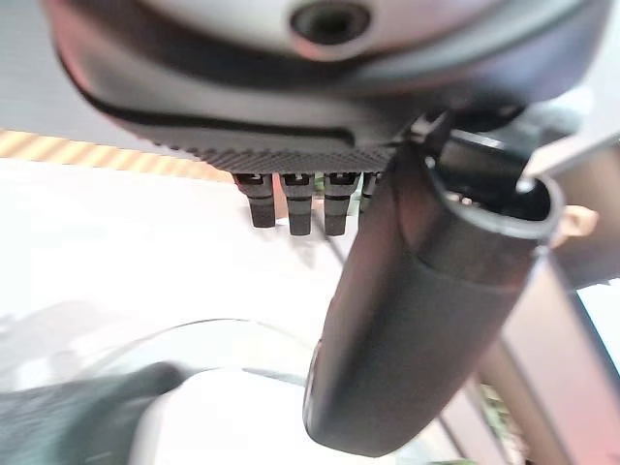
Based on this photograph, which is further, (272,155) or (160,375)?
(160,375)

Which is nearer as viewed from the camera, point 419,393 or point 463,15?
point 463,15

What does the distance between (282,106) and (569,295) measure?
145.0cm

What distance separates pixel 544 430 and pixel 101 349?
1.670 m

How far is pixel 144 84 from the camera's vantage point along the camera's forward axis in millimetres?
48

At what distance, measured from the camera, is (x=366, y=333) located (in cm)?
5.9

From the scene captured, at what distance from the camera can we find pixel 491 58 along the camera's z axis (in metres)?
0.043

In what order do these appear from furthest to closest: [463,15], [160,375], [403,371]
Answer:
[160,375] → [403,371] → [463,15]

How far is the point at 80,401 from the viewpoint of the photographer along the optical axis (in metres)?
0.247

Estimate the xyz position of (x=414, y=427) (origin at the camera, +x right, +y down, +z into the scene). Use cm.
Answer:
(2.3, 4.6, 7.3)

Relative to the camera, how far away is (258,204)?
15.0 cm

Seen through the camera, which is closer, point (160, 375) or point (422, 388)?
point (422, 388)

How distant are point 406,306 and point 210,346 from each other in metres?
0.350

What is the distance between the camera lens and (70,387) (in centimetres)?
25.0

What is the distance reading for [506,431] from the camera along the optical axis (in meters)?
1.295

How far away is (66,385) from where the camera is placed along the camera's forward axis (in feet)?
0.820

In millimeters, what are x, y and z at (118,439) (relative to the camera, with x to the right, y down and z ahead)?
(-175, 166, 247)

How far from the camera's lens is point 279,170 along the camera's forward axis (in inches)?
3.32

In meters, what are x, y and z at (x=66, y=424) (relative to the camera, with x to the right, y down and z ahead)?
(-0.207, 0.144, 0.231)

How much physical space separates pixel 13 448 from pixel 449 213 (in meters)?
0.327

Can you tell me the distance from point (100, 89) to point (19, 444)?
29.8 cm

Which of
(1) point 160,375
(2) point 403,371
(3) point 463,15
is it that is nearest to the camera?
(3) point 463,15

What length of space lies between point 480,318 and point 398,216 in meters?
0.023
